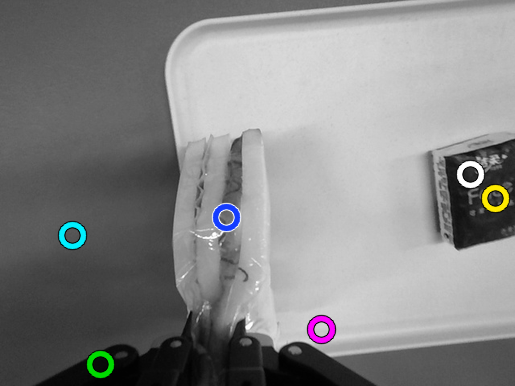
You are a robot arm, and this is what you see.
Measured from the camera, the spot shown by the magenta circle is 27 centimeters away.
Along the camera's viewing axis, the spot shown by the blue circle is 14 centimeters out.
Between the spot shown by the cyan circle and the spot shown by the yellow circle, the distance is 32 centimeters.
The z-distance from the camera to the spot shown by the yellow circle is 22 centimeters.
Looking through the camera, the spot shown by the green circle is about 10 centimeters away.
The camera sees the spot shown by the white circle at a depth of 22 centimeters.
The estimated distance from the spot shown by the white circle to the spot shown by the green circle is 24 centimeters.
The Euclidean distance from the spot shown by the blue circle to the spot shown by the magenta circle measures 18 centimeters.
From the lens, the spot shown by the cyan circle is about 24 centimeters away.
